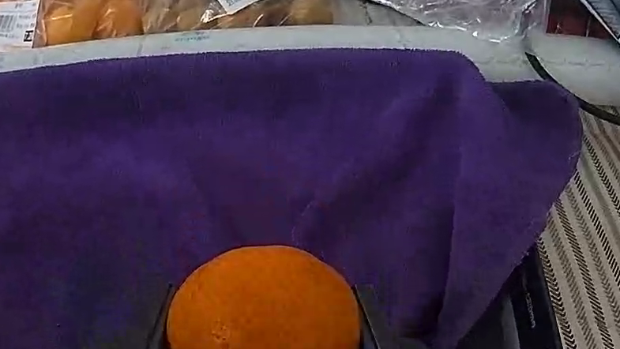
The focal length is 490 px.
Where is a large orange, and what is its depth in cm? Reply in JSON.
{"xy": [263, 324], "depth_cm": 8.9}
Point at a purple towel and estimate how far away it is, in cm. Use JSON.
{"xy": [13, 210], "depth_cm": 19.3}
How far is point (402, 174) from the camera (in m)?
0.17
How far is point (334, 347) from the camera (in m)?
0.09
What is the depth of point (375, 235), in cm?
16.3
